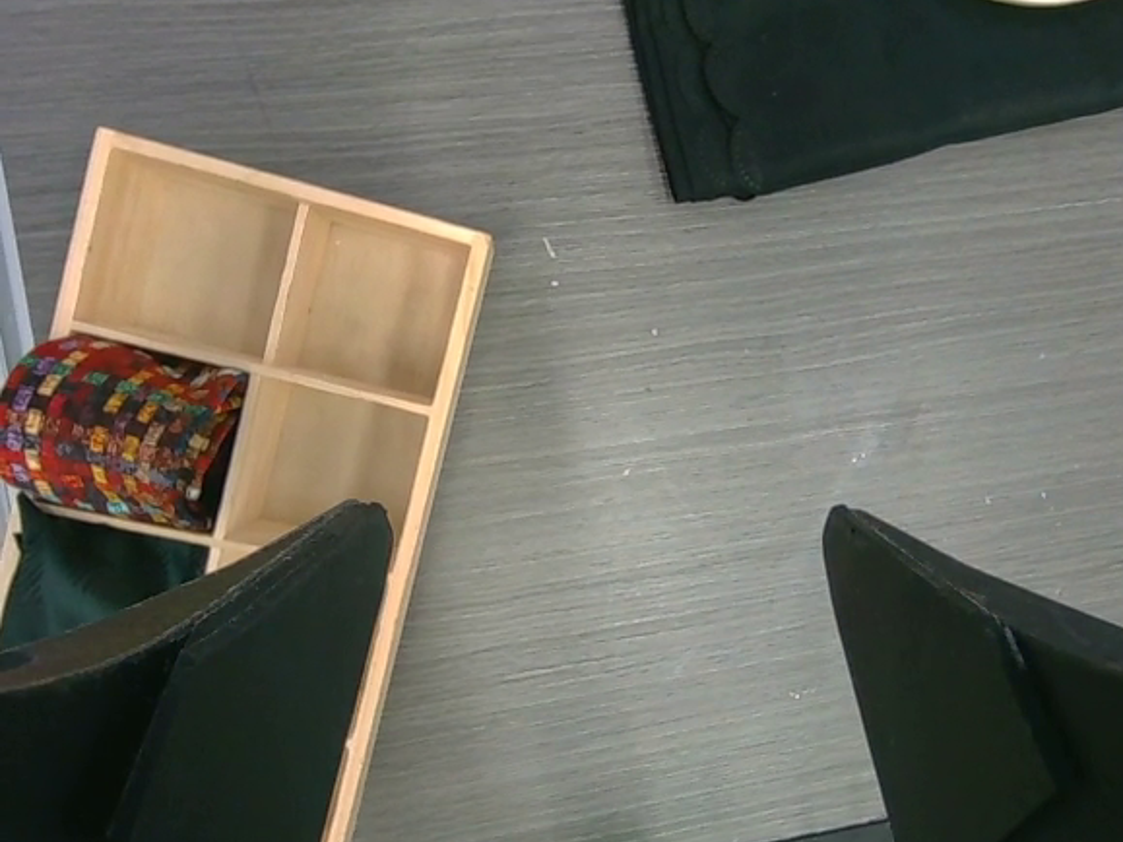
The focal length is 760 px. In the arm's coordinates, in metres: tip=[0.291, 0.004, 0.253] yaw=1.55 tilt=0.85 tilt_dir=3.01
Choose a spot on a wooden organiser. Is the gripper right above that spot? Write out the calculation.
Wooden organiser: pixel (342, 299)
Going straight down, the gripper lands at: (550, 443)
Error right in the picture ≈ -0.100 m
Error up in the picture ≈ 0.070 m
Picture right, in the arm's axes = (cos(yaw), sin(yaw)) = (cos(1.55), sin(1.55)) = (0.021, 1.000)
Picture up, in the arm's axes = (-sin(yaw), cos(yaw)) = (-1.000, 0.021)
Move = error right × picture right + error up × picture up = -0.100 × (0.021, 1.000) + 0.070 × (-1.000, 0.021) = (-0.072, -0.099) m
Goal = tip + move = (0.291, 0.004) + (-0.072, -0.099) = (0.219, -0.095) m
Distance to move = √((-0.072)² + (-0.099)²) = 0.122 m
Lined up (within 0.02 m)? 0.122 ≥ 0.02, so no
